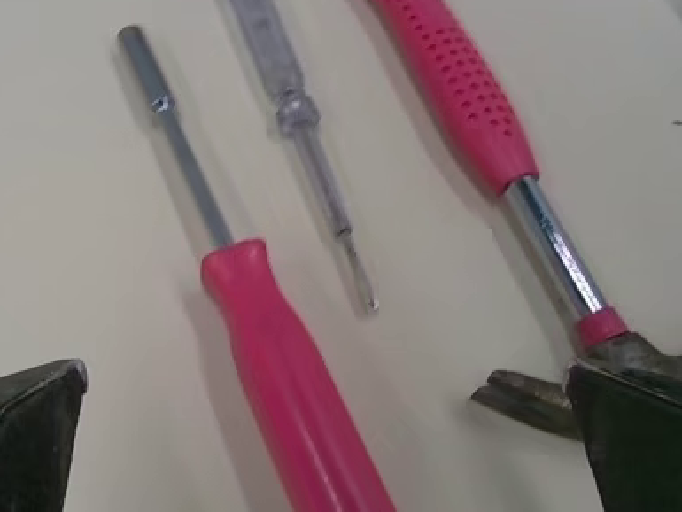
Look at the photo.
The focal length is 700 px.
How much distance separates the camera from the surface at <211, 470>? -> The depth is 15.6 centimeters.
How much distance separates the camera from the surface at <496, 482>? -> The depth is 16.5 centimeters.
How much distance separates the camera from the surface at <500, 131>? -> The depth is 20.5 centimeters.
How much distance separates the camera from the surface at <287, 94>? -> The depth is 21.0 centimeters.
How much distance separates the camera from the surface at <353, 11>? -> The depth is 23.8 centimeters.
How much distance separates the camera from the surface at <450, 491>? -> The depth is 16.3 centimeters.
